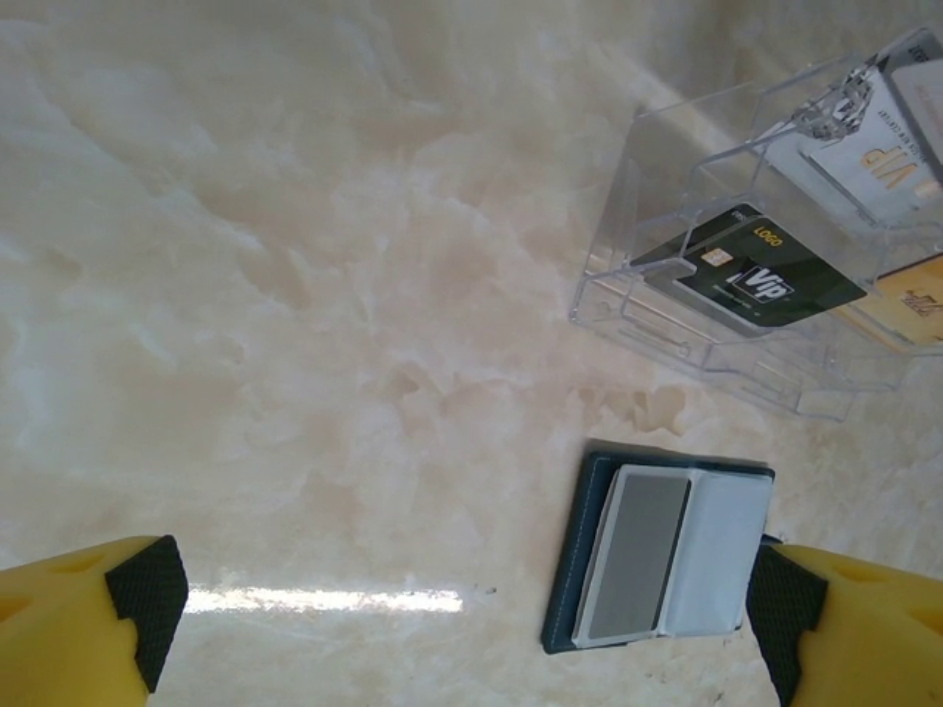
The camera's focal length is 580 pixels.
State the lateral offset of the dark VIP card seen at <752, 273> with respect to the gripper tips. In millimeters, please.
121 right

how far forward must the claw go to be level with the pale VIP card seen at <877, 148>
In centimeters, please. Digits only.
15.7

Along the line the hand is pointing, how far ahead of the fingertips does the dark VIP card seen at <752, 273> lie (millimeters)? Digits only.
166

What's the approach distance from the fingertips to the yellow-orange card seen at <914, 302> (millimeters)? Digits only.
193

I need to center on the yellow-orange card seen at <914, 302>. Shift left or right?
right

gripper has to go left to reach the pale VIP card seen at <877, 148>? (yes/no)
No

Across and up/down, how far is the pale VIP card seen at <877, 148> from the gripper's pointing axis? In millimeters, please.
152 right / 49 up

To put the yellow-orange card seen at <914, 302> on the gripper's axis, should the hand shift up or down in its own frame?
down

